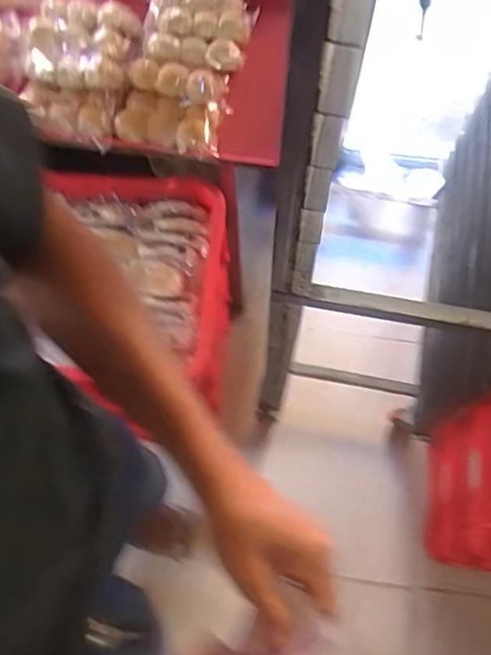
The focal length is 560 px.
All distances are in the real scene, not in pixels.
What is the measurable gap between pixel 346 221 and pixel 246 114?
2.746 feet

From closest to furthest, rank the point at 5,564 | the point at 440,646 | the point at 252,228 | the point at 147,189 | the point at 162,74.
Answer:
1. the point at 5,564
2. the point at 162,74
3. the point at 147,189
4. the point at 440,646
5. the point at 252,228

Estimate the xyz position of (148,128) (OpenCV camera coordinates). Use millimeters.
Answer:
(-128, -263, 777)

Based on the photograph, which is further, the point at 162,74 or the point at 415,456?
the point at 415,456

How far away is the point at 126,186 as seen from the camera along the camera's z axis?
1.040m

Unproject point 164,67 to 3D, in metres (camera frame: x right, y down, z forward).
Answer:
(-0.107, -0.343, 0.778)

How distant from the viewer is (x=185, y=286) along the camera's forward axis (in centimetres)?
101.0

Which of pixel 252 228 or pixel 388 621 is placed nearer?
pixel 388 621

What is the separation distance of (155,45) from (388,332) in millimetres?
832

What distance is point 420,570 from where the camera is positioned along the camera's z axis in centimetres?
122.3

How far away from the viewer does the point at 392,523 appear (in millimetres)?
1253

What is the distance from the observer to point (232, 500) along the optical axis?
1.183ft

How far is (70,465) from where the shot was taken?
360 millimetres

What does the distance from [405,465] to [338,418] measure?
191 millimetres

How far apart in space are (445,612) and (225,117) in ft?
3.602

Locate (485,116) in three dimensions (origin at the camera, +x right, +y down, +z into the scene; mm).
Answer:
(528, -459, 1263)

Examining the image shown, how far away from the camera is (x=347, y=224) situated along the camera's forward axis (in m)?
1.642

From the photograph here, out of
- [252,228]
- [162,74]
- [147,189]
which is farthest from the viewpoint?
[252,228]

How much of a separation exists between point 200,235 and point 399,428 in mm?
664

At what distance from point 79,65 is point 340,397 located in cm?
90.6

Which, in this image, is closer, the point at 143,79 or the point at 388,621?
the point at 143,79

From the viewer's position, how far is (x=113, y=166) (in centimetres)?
109.4

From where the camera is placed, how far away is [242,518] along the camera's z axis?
1.172ft
